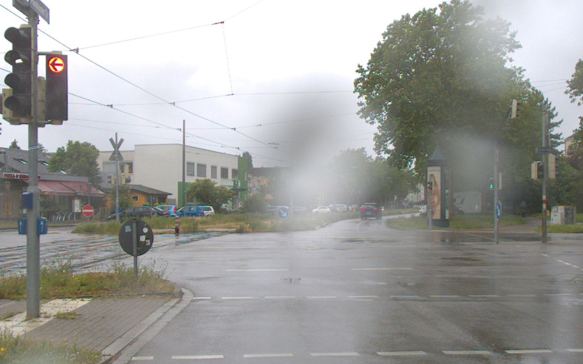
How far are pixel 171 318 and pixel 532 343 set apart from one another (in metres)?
4.46

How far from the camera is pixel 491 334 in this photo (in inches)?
314

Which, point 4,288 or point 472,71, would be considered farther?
point 472,71

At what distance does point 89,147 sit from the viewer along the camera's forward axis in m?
68.0

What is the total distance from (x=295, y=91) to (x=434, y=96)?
1760cm

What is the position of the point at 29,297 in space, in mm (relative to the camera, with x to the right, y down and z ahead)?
(-3975, 1667, 10259)

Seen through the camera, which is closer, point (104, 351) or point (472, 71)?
point (104, 351)

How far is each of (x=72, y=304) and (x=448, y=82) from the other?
144 ft

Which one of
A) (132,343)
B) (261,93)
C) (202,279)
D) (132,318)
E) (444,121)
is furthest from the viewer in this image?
(444,121)

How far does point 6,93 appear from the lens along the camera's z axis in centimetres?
859

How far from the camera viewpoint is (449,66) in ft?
166

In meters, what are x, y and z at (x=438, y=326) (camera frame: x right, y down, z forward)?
(1.84, 1.72, 8.53)

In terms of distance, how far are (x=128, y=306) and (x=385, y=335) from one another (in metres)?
3.94

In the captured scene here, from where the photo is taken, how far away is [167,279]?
1207cm

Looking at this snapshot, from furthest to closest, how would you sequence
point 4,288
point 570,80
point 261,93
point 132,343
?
1. point 570,80
2. point 261,93
3. point 4,288
4. point 132,343

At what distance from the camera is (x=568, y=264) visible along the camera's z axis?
1722 centimetres

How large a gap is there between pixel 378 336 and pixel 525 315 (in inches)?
111

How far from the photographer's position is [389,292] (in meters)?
11.7

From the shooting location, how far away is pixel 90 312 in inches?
361

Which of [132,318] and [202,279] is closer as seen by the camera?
[132,318]

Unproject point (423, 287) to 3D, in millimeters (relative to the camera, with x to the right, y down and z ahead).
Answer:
(2385, 1826, 12377)

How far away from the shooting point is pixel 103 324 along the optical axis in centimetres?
821

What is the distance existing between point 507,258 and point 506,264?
5.37 ft
